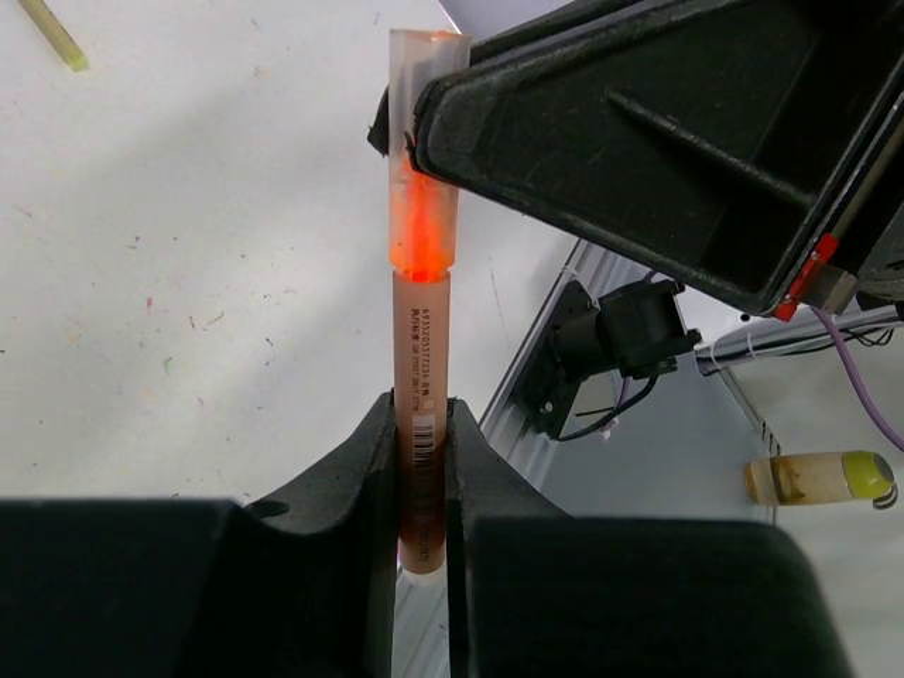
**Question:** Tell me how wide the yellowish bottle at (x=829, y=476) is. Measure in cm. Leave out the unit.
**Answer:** 7.0

